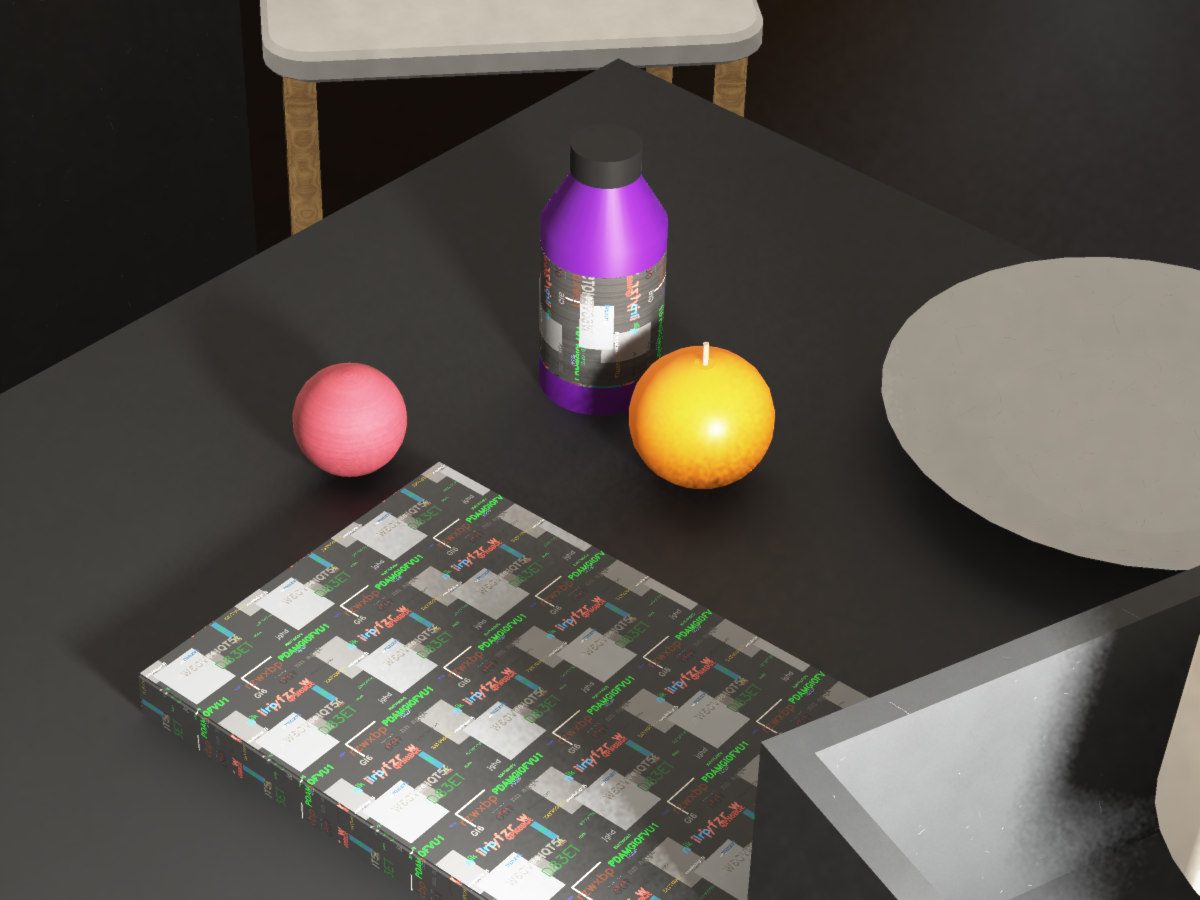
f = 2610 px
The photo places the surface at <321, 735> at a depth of 950 millimetres.
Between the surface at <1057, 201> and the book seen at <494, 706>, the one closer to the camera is the book seen at <494, 706>.
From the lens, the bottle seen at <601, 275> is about 1090 millimetres away.
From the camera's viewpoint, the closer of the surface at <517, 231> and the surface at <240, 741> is the surface at <240, 741>.
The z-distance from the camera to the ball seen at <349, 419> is 1067 millimetres.
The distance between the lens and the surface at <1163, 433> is 1129 millimetres.
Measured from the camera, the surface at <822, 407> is 1144 millimetres away.
